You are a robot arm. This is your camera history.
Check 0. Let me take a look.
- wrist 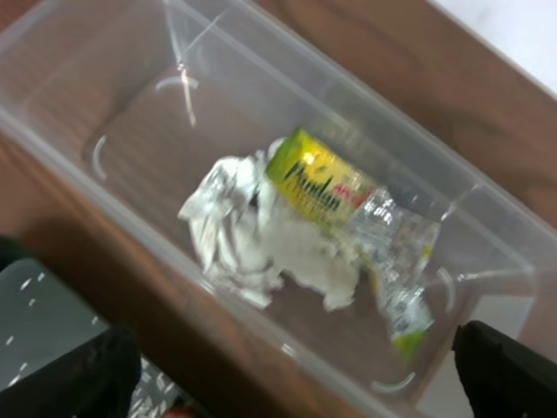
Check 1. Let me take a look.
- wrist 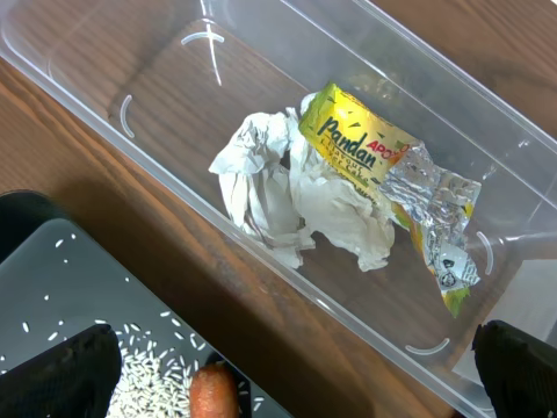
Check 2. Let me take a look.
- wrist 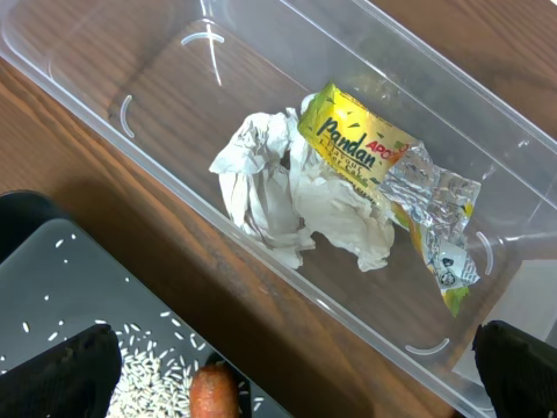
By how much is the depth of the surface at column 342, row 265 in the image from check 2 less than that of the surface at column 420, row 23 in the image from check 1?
0.046 meters
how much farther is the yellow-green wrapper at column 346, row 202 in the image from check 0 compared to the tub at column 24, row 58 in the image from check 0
0.051 meters
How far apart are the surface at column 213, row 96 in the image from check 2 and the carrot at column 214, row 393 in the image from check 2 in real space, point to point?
0.196 meters
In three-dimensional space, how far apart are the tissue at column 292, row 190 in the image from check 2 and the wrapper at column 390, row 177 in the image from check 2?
0.060 meters
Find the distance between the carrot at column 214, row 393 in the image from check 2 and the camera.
0.212 meters
